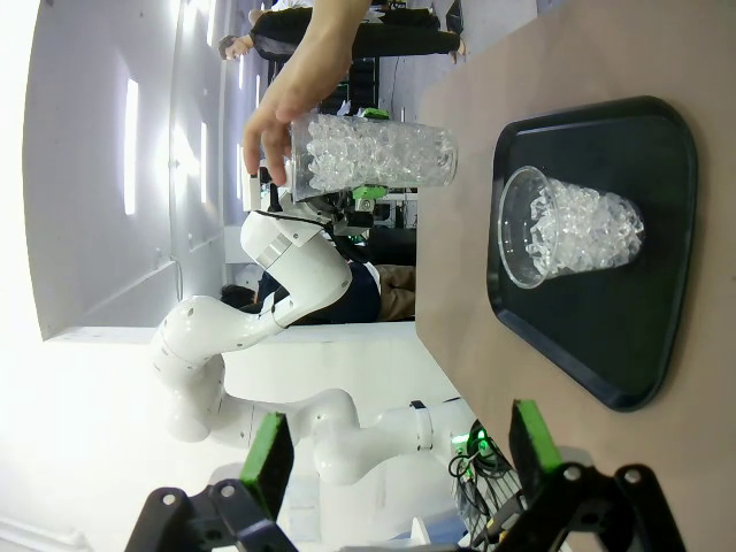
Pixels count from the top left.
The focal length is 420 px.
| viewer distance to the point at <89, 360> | 109.8 cm |
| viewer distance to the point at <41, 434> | 109.3 cm |
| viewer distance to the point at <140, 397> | 111.2 cm |
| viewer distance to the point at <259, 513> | 9.1 cm |
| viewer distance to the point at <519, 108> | 50.0 cm |
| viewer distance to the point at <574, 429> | 40.0 cm |
